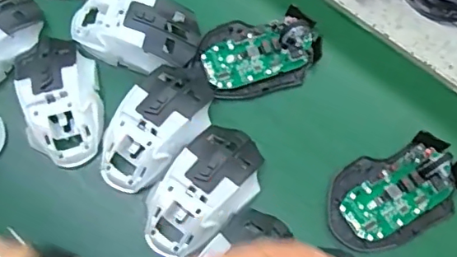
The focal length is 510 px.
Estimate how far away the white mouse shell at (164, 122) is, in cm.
42.4
